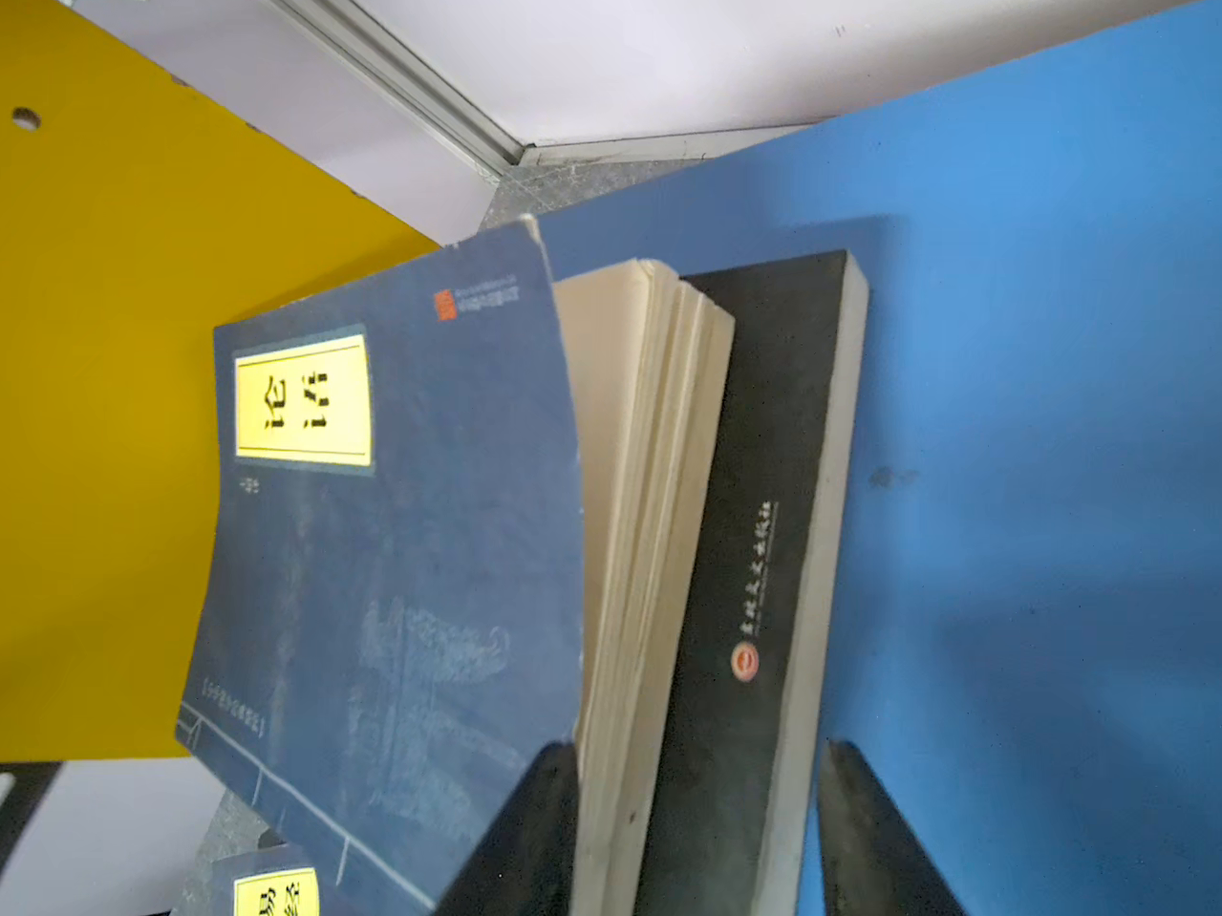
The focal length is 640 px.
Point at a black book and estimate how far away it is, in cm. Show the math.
Position in the image: (731, 798)
Endpoints: (683, 624), (826, 638)
Span in pixels = sqrt((826 - 683)^2 + (638 - 624)^2) = 144 px
Actual span ≈ 2.8 cm
Depth = focal length * actual span / span in pixels = 640 * 2.8 / 144 = 12.4 cm
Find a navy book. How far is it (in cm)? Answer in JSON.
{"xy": [381, 691], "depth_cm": 14.5}
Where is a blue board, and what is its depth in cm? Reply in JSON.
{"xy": [1215, 679], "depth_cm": 9.3}
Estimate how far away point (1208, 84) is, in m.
0.12
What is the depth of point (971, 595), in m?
0.12
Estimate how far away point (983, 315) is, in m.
0.13
